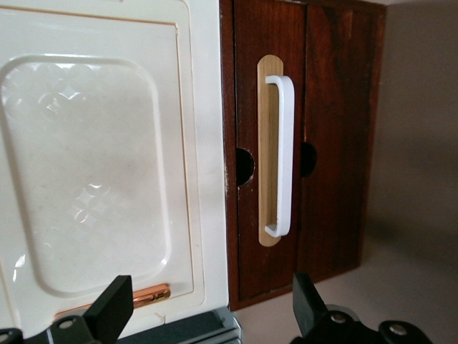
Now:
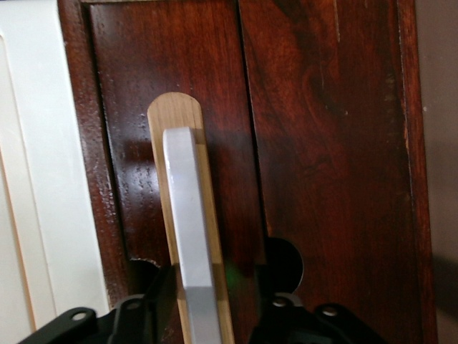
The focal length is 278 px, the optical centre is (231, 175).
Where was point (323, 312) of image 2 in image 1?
on the gripper
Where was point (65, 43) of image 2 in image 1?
[221, 16]
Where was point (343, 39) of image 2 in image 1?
[351, 39]
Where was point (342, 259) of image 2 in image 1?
[334, 158]
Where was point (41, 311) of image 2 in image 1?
[188, 174]
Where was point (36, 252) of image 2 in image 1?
[189, 139]
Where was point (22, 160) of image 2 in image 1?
[188, 83]
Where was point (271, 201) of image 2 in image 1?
[308, 123]
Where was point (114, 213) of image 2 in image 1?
[234, 119]
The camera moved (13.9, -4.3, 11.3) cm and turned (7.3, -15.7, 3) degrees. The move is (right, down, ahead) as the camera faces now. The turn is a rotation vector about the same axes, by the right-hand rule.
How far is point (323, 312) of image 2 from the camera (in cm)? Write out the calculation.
In image 1: it moves with the camera, so can't triangulate
Depth ~ 10.6 cm
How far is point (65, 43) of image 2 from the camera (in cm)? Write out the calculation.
In image 1: (221, 16)
Lens distortion: small
Corrected for the turn = (221, 16) rotated by (-7.3, 15.7, -3) degrees = (290, 56)
Parallax in x = 290 - 65 = 225 px
Pixels from centre = 290 - 231 = 59 px
Depth = (focal length * move right - pixels from centre * move ahead) / parallax = (278 * 13.9 - 59 * 11.3) / 225 = (3864.2 - 666.7) / 225 = 3197.5 / 225 = 14.2 cm
